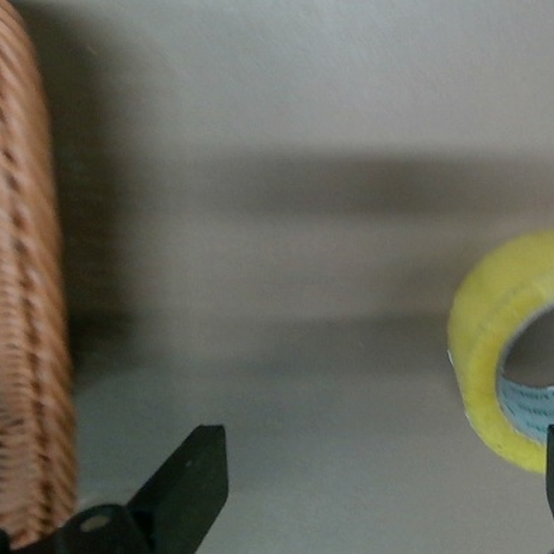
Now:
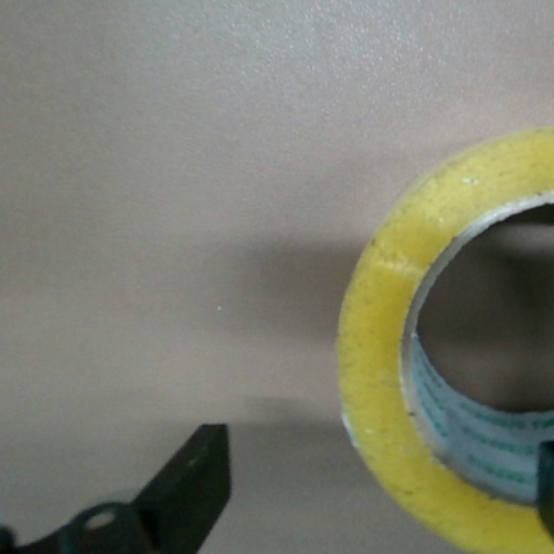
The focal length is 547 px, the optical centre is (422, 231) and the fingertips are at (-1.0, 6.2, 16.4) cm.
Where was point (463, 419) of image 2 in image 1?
[519, 400]
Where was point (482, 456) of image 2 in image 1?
[533, 420]
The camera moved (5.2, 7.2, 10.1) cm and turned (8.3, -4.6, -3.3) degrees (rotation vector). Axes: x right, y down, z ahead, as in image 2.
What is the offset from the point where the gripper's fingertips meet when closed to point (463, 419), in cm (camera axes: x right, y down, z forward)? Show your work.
Same point in image 1: (519, 400)
Lens distortion: small
Without the rotation = (519, 400) rotated by (-8.3, 4.6, 3.3) degrees = (559, 503)
Parallax in x = 559 - 463 = 96 px
Pixels from centre = 559 - 422 = 137 px
Depth = (focal length * move right - pixels from centre * move ahead) / parallax = (547 * 5.2 - 137 * 10.1) / 96 = (2844.4 - 1383.7) / 96 = 1460.7 / 96 = 15.2 cm
Right of the camera = (x - centre x) * depth / focal length = (463 - 422) * 15.2 / 547 = 1.1 cm
Down from the camera = (y - centre y) * depth / focal length = (419 - 231) * 15.2 / 547 = 5.2 cm
Offset = (right, down, depth) - fingertips = (1.1, 5.2, 15.2) - (-1.0, 6.2, 16.4) = (2.1, -1.0, -1.2) cm
Between the fingers? maybe
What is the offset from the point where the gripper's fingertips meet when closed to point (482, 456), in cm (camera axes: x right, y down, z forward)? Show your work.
Same point in image 1: (533, 420)
Lens distortion: small
Without the rotation = (533, 420) rotated by (-8.3, 4.6, 3.3) degrees = (574, 527)
Parallax in x = 574 - 482 = 92 px
Pixels from centre = 574 - 422 = 152 px
Depth = (focal length * move right - pixels from centre * move ahead) / parallax = (547 * 5.2 - 152 * 10.1) / 92 = (2844.4 - 1535.2) / 92 = 1309.2 / 92 = 14.2 cm
Right of the camera = (x - centre x) * depth / focal length = (482 - 422) * 14.2 / 547 = 1.6 cm
Down from the camera = (y - centre y) * depth / focal length = (456 - 231) * 14.2 / 547 = 5.8 cm
Offset = (right, down, depth) - fingertips = (1.6, 5.8, 14.2) - (-1.0, 6.2, 16.4) = (2.6, -0.4, -2.2) cm
Between the fingers? maybe
